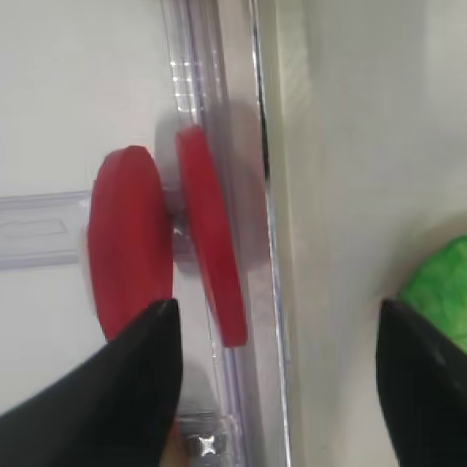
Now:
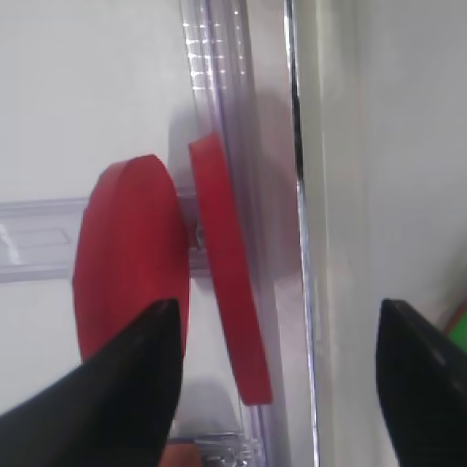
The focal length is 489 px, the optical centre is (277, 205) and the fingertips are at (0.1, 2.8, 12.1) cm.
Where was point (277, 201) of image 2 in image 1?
[248, 195]
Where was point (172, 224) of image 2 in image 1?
[159, 213]
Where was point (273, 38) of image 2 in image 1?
[242, 55]
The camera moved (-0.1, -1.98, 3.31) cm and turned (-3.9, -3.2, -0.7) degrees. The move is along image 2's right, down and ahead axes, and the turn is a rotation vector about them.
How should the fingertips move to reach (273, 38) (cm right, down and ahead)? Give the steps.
Same point in image 1: (242, 55)
Lens distortion: small
Without the rotation = (242, 55) rotated by (3.9, 3.2, 0.7) degrees = (271, 18)
Shift in y = 18 − 38 = -20 px
Pixels from centre = 18 − 205 = -187 px
Depth = (focal length × move down − pixels from centre × move ahead) / shift = (489 × (-1.98) − (-187) × 3.31) / (-20) = (-968.22 − (-618.97)) / (-20) = -349.25 / (-20) = 17.5 cm
Right of the camera = (x − centre x) × depth / focal length = (273 − 277) × 17.5 / 489 = -0.1 cm
Down from the camera = (y − centre y) × depth / focal length = (38 − 205) × 17.5 / 489 = -6.0 cm
Offset = (right, down, depth) − fingertips = (-0.1, -6.0, 17.5) − (0.1, 2.8, 12.1) = (-0.2, -8.8, 5.4) cm
Between the fingers? no
